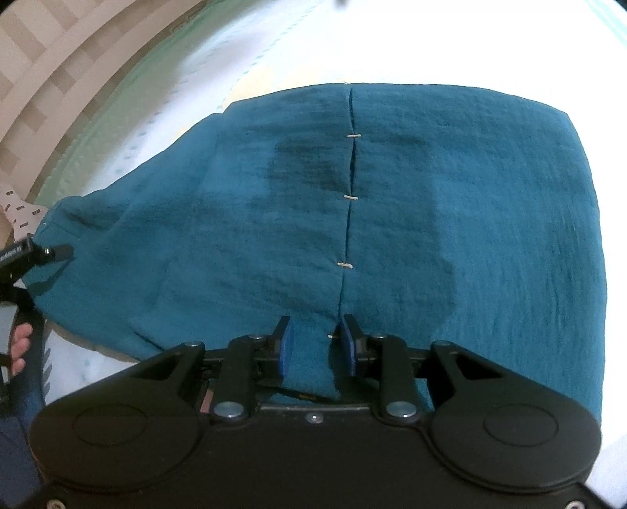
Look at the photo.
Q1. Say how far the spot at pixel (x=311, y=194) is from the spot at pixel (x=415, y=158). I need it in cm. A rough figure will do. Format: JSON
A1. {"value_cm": 6}

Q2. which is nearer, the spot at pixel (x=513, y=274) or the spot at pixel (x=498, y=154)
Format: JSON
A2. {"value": "spot at pixel (x=513, y=274)"}

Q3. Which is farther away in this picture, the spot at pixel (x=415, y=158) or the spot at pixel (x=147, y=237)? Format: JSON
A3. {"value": "spot at pixel (x=147, y=237)"}

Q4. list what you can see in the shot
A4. Teal cloth, black gripper, part of another black device, fingertips, white patterned surface, beige lattice item

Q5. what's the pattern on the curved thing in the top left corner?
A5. It has a beige crisscross lattice pattern.

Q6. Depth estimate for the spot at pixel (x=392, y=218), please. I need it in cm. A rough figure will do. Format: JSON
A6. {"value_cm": 14}

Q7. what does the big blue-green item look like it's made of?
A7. Thin woven fabric, slightly crinkled

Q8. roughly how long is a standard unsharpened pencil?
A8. A standard new pencil is about 19 cm long.

